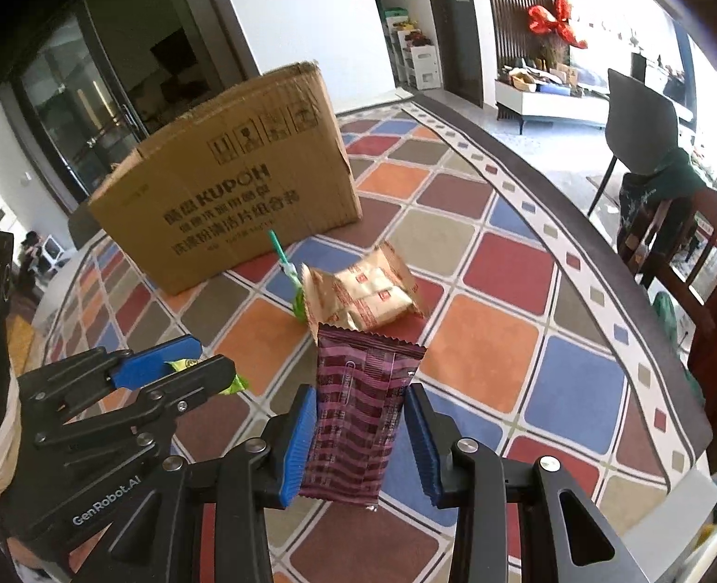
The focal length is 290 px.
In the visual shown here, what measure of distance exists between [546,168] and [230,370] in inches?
80.30

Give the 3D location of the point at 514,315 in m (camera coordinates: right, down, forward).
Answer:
(0.110, 0.015, 0.180)

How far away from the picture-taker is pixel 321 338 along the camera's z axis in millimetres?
122

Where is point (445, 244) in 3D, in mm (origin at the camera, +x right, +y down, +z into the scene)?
(73, -40, 232)

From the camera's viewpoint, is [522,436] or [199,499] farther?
[522,436]

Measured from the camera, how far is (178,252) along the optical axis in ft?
0.777

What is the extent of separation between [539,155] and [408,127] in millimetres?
1797

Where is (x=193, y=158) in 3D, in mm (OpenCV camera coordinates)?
(-125, -104, 175)

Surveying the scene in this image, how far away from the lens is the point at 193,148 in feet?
0.554

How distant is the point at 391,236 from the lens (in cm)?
25.2

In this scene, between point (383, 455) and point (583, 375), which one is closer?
point (383, 455)

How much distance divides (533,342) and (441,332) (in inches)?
2.59

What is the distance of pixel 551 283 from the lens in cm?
18.7

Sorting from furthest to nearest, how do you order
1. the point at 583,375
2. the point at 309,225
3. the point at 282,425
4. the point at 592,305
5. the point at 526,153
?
the point at 526,153
the point at 309,225
the point at 592,305
the point at 583,375
the point at 282,425

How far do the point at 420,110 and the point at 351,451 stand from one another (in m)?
0.533

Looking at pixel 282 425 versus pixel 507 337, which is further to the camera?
pixel 507 337

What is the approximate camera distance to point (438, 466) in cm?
6.6

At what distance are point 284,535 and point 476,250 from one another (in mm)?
252

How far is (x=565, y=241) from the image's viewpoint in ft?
0.678

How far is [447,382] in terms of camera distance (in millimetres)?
165

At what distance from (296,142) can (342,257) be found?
0.106m

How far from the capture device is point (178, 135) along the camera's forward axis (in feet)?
0.512

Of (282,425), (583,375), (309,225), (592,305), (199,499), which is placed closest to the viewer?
(199,499)
